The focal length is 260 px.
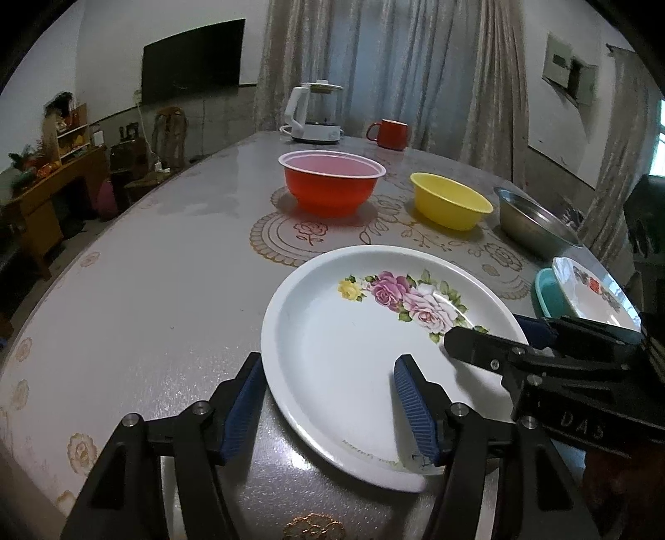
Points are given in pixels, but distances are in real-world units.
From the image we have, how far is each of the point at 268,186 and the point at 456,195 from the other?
26.7 cm

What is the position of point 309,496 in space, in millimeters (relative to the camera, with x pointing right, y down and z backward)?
(-9, 87, -82)

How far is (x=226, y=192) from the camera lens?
0.970 ft

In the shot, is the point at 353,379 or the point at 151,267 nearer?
the point at 353,379

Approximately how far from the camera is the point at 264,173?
36.3 centimetres

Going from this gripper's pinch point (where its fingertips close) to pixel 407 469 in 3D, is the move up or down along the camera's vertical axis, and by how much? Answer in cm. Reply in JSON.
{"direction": "down", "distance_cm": 4.5}

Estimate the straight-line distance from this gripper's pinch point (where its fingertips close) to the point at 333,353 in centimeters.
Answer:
0.3

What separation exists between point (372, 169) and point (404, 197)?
0.312ft

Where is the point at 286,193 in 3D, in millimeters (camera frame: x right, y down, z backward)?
(-55, -122, -302)

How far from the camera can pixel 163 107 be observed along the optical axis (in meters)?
1.40

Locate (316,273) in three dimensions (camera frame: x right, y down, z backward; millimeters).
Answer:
(-8, -10, -155)

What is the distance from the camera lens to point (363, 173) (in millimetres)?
285

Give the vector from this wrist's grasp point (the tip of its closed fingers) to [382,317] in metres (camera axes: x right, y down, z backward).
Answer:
(0.032, -0.018, -0.026)

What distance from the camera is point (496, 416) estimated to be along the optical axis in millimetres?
108

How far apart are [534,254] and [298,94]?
0.59 meters

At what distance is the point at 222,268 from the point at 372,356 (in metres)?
0.13

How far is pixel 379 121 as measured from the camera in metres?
1.53

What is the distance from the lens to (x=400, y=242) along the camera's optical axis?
241mm

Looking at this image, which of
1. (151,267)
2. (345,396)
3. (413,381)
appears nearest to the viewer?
(413,381)

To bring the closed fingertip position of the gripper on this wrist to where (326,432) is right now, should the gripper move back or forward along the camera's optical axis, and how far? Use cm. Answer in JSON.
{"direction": "back", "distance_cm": 3.4}

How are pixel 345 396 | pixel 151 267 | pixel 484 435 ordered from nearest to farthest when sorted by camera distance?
pixel 484 435 → pixel 345 396 → pixel 151 267

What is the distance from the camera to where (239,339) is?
0.457ft

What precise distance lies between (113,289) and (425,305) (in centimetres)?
24.0

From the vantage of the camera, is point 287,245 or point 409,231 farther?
point 409,231

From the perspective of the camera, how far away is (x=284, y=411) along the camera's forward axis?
9.0 centimetres

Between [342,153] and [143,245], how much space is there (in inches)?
10.01

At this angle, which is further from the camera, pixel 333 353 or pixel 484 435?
pixel 333 353
